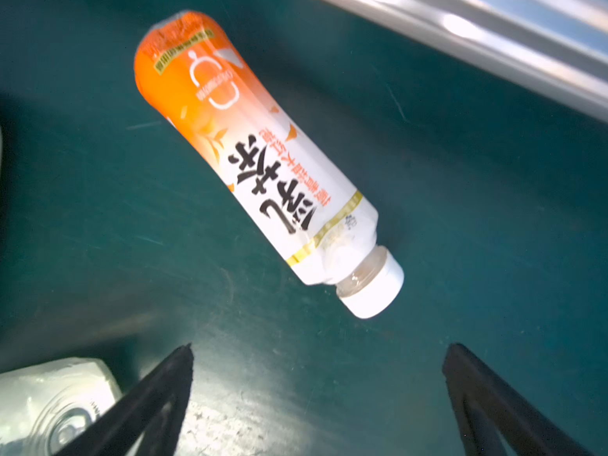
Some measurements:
estimated depth of the spot at pixel 472,335: 19.2 centimetres.
distance camera to the spot at pixel 95,442: 6.2 centimetres.
the spot at pixel 110,334 camera range: 18.4 centimetres.
Distance (the spot at pixel 325,211, the spot at pixel 436,189): 10.5 centimetres.
farther target (the spot at pixel 325,211, the spot at pixel 285,354): The spot at pixel 285,354.
line length the spot at pixel 95,442 to the spot at pixel 110,334: 15.0 centimetres.
depth reading for the spot at pixel 436,189: 19.2 centimetres.
camera range to the spot at pixel 438,66: 19.2 centimetres.
